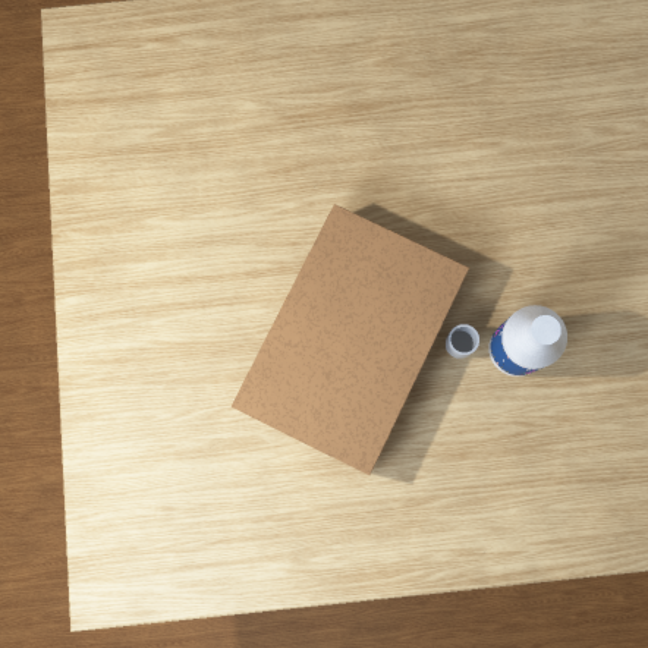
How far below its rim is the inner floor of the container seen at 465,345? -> ~3.5cm
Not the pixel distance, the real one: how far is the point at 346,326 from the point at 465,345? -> ~15.2cm
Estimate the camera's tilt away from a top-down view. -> ~9 degrees
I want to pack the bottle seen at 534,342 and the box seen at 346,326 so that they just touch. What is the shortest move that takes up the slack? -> ~6.0cm
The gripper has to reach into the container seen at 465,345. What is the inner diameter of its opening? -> ~3.0cm
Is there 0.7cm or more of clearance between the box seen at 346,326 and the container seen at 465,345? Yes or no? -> yes
